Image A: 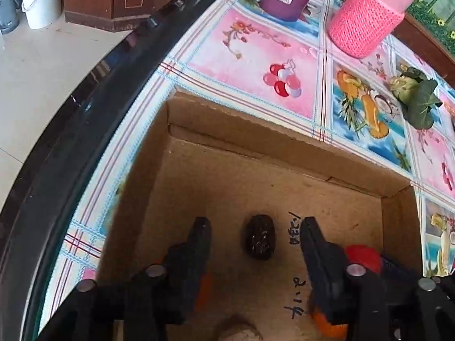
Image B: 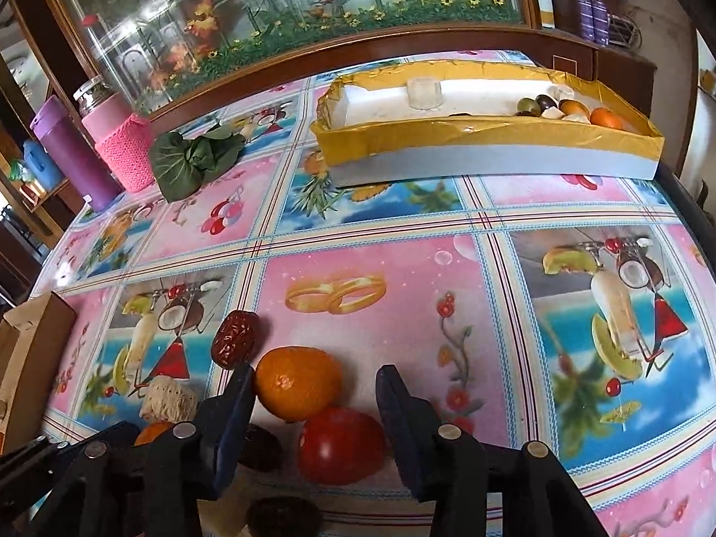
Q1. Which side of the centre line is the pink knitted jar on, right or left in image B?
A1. left

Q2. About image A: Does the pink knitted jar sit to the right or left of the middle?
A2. right

